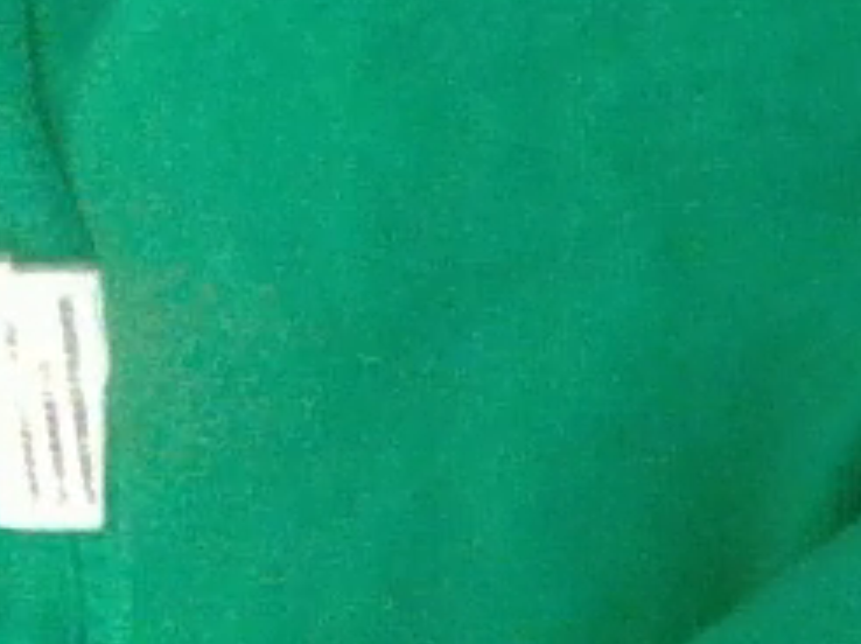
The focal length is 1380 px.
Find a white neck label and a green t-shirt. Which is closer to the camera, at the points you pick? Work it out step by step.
White neck label: pixel (26, 400), depth: about 15.7 cm
Green t-shirt: pixel (757, 82), depth: about 13.0 cm
Depths: 13.0 < 15.7
Closer: green t-shirt
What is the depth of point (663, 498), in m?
0.137
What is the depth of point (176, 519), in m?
0.148
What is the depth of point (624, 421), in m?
0.137
